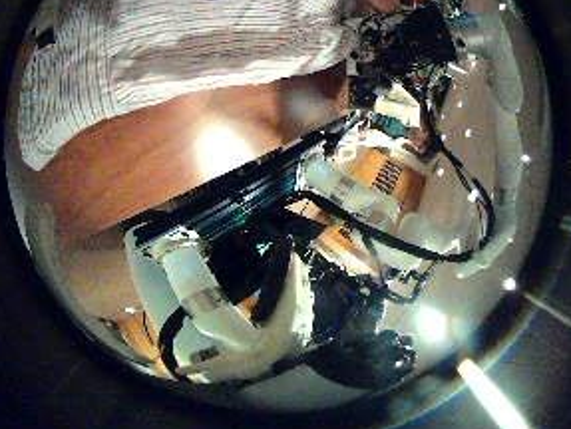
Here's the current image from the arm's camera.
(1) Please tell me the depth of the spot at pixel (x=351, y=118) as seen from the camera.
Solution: 73.4 cm
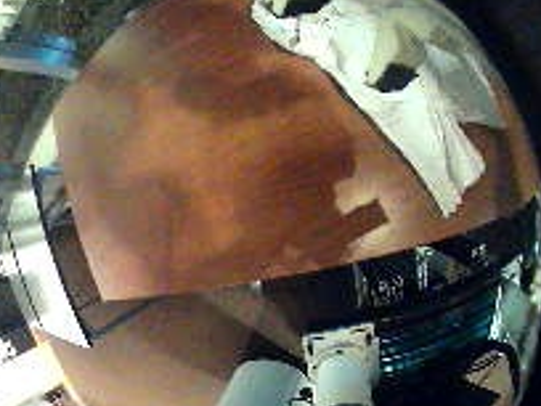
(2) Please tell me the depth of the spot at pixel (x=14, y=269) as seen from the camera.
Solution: 54.2 cm
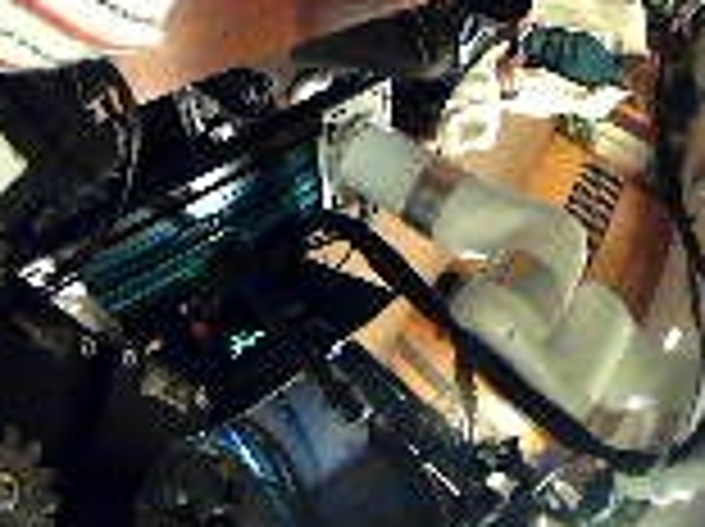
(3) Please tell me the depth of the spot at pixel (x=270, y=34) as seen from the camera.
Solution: 21.8 cm
